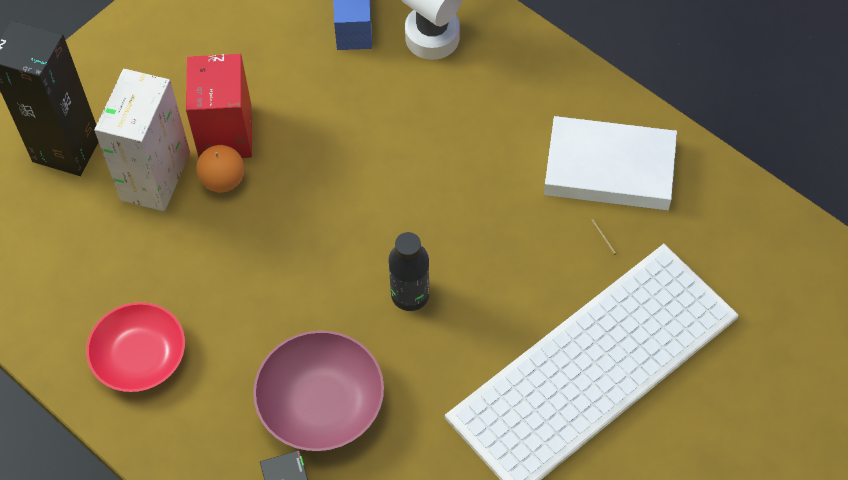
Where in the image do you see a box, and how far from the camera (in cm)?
(219,103), 186.2 cm

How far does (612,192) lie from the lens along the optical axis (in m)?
1.90

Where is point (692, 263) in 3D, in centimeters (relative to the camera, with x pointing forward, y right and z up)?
(187.8, 33.5, -2.9)

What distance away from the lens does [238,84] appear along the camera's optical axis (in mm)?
1875

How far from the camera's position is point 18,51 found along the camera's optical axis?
177.2cm

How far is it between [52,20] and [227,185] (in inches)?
42.97

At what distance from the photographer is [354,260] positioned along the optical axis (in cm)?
188.6

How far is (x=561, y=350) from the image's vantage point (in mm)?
1807

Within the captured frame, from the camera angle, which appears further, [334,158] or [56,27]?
[56,27]

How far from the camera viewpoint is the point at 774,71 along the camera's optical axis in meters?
2.76

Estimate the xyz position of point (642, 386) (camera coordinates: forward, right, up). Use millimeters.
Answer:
(1783, 259, -174)

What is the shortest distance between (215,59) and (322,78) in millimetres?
180

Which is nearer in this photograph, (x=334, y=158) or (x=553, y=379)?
(x=553, y=379)

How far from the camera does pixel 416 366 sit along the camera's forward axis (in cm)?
181.5

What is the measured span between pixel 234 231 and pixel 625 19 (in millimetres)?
1172

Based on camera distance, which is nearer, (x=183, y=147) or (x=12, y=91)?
(x=12, y=91)

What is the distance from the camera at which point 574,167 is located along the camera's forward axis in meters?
1.92

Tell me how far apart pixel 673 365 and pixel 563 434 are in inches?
6.36
